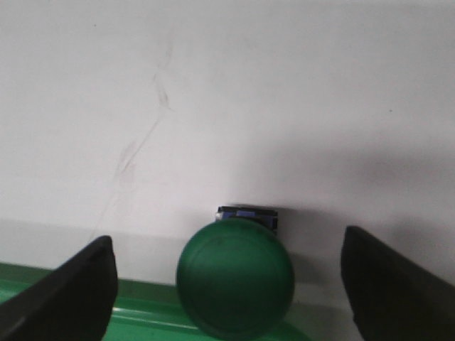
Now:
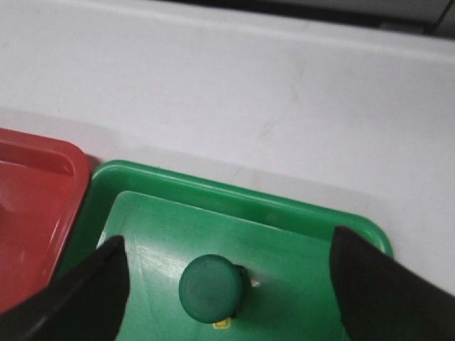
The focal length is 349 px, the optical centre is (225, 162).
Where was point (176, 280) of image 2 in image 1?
out of view
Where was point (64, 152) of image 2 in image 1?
out of view
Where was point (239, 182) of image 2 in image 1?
hidden
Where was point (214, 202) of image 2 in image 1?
hidden
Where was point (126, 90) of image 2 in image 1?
out of view
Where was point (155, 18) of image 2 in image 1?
out of view
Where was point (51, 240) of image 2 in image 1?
out of view
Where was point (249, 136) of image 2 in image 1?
[101, 176]
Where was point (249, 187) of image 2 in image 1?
hidden
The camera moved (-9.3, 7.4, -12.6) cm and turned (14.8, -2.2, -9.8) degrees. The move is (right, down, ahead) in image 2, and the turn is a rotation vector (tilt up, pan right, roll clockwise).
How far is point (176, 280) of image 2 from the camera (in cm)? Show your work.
In image 1: out of view, so can't triangulate
Estimated depth ≈ 29.1 cm
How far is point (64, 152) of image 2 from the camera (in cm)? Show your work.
In image 1: out of view, so can't triangulate
Estimated depth ≈ 30.7 cm
